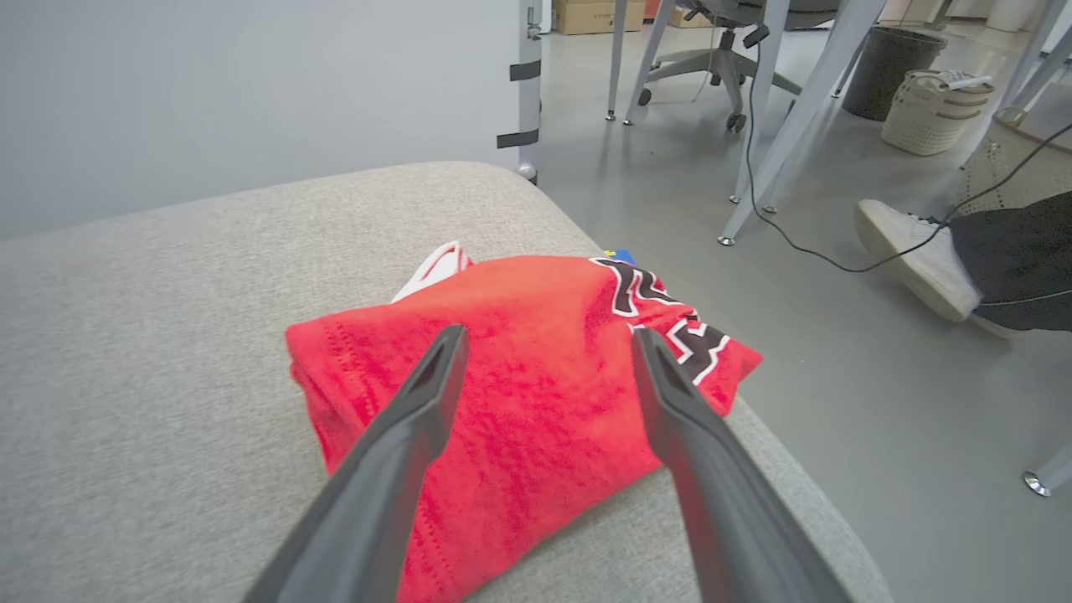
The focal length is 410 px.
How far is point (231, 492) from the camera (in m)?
0.17
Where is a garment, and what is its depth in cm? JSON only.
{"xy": [519, 394], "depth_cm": 16.8}
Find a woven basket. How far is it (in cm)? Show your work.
Position in the image: (932, 119)
Edges: (923, 156), (950, 71)
Size in the image = sqrt((950 - 923)^2 + (156 - 71)^2) = 89 px
True size: about 32.0 cm
Depth = focal length * true size / size in the image = 410 * 32.0 / 89 = 147.4 cm
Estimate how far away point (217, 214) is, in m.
0.33
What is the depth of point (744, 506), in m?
0.06
